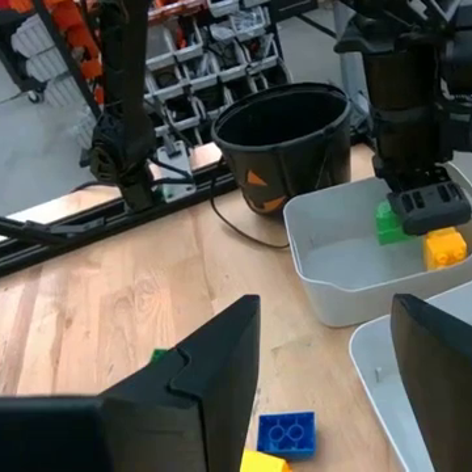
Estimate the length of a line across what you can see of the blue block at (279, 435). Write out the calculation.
True size ≈ 4.7 cm
Opposite edges: (258, 435), (315, 435)
Size in pixels = 315 - 258 = 57 px
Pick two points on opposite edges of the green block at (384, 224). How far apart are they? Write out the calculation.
True size ≈ 4.0 cm
Opposite edges: (376, 213), (398, 242)
Size in pixels = √((398 - 376)² + (242 - 213)²) = 36 px
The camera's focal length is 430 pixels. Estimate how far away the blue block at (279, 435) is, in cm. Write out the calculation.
Depth = focal length × true size / size in pixels = 430 × 4.7 / 57 = 35.5 cm
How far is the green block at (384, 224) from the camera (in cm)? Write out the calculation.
Depth = focal length × true size / size in pixels = 430 × 4.0 / 36 = 47.8 cm
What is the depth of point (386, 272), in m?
0.473
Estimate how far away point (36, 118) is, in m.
3.580
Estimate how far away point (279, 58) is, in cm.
213.9
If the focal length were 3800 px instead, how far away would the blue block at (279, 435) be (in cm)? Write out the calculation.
Depth = focal length × true size / size in pixels = 3800 × 4.7 / 57 = 313.3 cm
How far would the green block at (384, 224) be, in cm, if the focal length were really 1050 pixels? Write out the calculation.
Depth = focal length × true size / size in pixels = 1050 × 4.0 / 36 = 116.7 cm
